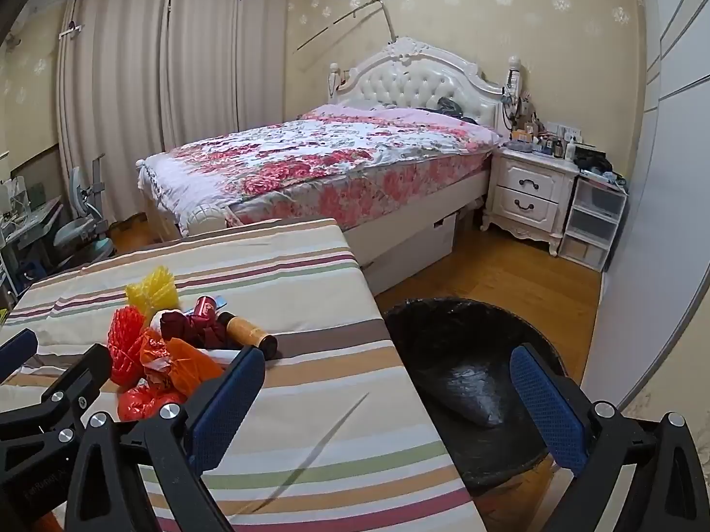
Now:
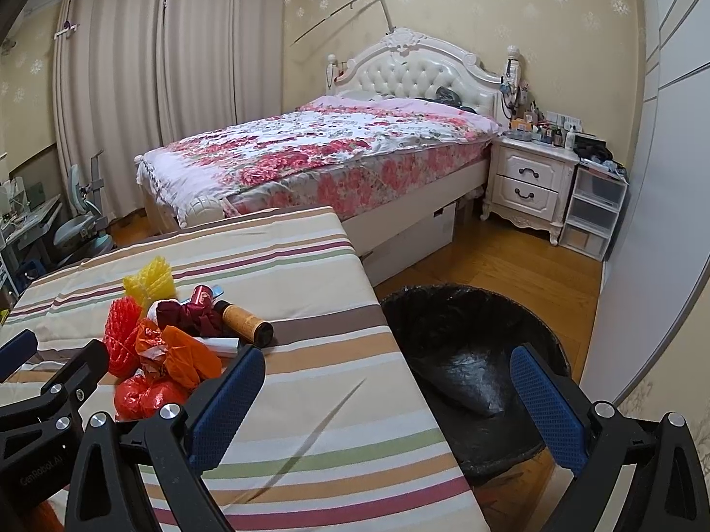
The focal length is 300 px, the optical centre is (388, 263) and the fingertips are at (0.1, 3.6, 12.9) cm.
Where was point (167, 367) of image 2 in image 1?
[172, 378]
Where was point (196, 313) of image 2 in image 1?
[200, 325]
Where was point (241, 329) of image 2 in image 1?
[245, 341]
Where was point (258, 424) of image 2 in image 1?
[263, 435]
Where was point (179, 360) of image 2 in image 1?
[184, 372]
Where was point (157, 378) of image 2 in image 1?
[161, 389]
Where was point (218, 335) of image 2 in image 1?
[222, 347]
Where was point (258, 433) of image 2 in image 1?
[263, 444]
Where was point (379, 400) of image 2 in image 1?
[382, 413]
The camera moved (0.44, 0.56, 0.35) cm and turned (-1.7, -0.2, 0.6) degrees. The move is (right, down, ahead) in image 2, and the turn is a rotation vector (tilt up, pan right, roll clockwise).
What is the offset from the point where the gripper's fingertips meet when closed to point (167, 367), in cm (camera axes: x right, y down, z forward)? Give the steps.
Match in image 1: (172, 378)
Lens distortion: too large to triangulate
Depth by eye ≈ 16.7 cm
Right of the camera ≈ -16.4 cm
Down from the camera ≈ 7.7 cm
From the fingertips = (right, down, depth) - fingertips = (-16.4, 7.7, 16.7) - (0.1, 3.6, 12.9) = (-16.5, 4.1, 3.8) cm
Between the fingers? no
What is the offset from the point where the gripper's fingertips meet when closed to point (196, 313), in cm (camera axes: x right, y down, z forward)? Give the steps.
Match in image 1: (200, 325)
Lens distortion: too large to triangulate
Depth by eye ≈ 22.5 cm
Right of the camera ≈ -17.2 cm
Down from the camera ≈ 4.5 cm
From the fingertips = (right, down, depth) - fingertips = (-17.2, 4.5, 22.5) - (0.1, 3.6, 12.9) = (-17.3, 0.9, 9.6) cm
Between the fingers? no
